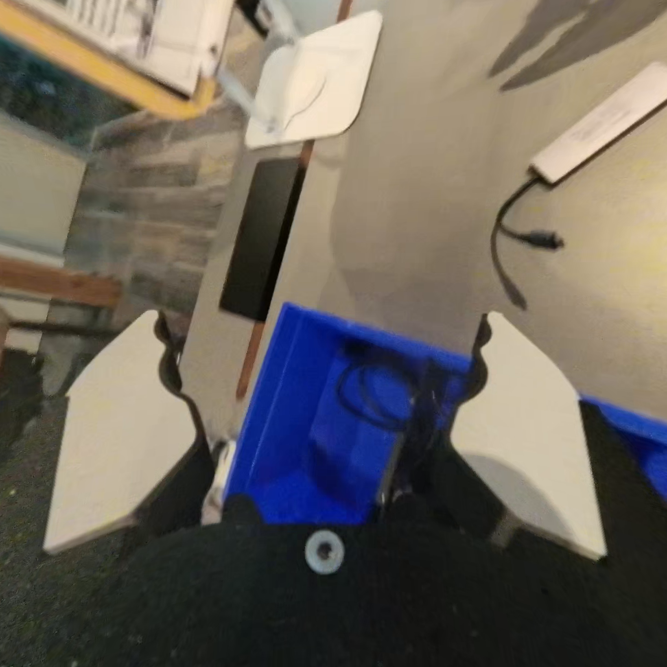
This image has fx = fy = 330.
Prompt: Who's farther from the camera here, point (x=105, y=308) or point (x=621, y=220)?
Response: point (x=105, y=308)

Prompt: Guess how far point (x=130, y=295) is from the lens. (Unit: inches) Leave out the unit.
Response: 84.5

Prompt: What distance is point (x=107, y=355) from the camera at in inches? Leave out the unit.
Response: 3.6

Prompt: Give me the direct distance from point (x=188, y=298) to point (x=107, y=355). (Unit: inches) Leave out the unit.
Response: 73.3

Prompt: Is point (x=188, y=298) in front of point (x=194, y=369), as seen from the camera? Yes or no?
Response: no

